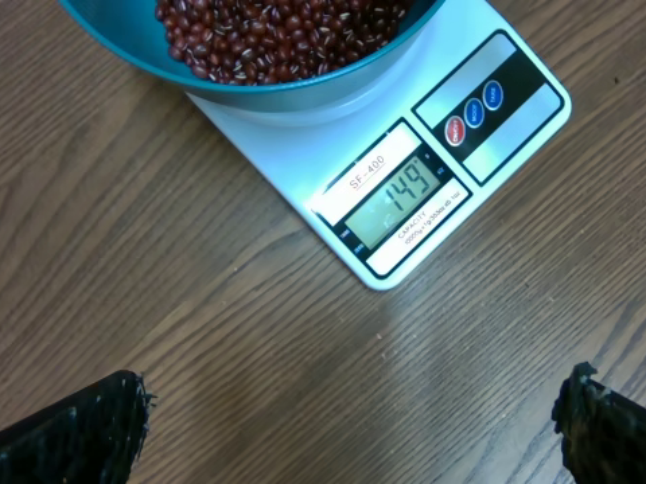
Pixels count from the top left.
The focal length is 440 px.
The spot at pixel (560, 23) appears at a camera distance of 25cm.
The spot at pixel (30, 160) is at a depth of 26cm.
Measured from the camera, the spot at pixel (397, 273) is 23cm away.
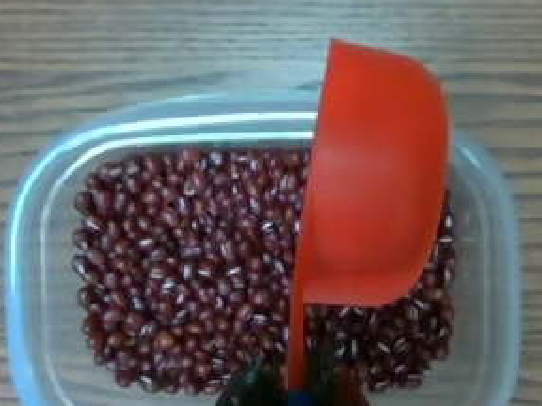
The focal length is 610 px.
The spot at pixel (123, 143) appears at a camera distance of 20cm.
The spot at pixel (53, 59) is at a depth of 26cm.
Measured from the camera, the spot at pixel (98, 49) is 26cm away.
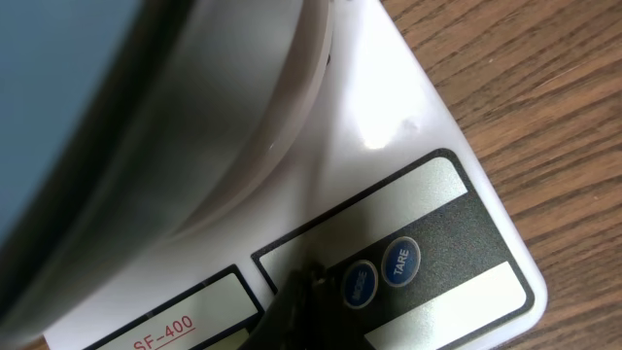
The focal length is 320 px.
The spot at pixel (588, 26) appears at a camera distance of 11cm.
The spot at pixel (394, 272) is at a depth of 9cm.
Measured from the camera, the spot at pixel (543, 316) is 11cm away.
